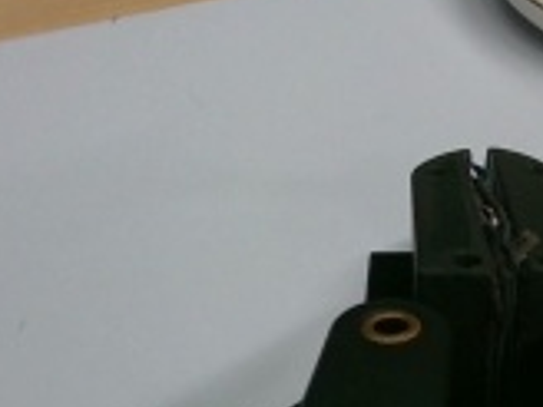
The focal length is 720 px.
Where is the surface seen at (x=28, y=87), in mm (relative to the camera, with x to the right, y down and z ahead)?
(-103, -51, 337)

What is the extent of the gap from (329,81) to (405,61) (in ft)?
0.138

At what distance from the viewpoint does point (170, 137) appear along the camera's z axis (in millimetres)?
315

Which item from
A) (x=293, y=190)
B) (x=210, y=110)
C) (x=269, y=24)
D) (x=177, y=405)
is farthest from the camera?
(x=269, y=24)

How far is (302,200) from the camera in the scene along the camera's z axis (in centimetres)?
28.9

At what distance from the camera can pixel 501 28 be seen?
37.1 centimetres

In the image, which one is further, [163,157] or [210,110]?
[210,110]

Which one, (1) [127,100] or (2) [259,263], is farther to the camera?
(1) [127,100]

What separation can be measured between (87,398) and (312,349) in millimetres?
71

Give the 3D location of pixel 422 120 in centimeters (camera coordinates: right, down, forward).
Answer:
(6.9, -3.8, 32.1)

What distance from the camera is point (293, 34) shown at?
36.6 centimetres

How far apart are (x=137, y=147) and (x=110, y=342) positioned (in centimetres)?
9.2

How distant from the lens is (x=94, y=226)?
0.283 m

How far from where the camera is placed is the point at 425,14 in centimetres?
37.9

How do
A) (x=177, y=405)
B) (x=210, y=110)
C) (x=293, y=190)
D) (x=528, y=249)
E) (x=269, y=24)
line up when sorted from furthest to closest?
1. (x=269, y=24)
2. (x=210, y=110)
3. (x=293, y=190)
4. (x=177, y=405)
5. (x=528, y=249)

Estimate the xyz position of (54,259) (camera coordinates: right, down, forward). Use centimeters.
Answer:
(-7.4, 2.0, 27.2)

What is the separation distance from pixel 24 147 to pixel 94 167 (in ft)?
0.100

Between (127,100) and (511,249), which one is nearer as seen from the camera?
(511,249)

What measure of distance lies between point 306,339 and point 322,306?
0.014 m

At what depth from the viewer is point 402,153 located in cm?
30.7

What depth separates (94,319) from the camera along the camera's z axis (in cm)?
25.6

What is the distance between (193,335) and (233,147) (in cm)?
9.2

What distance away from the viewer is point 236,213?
11.24 inches
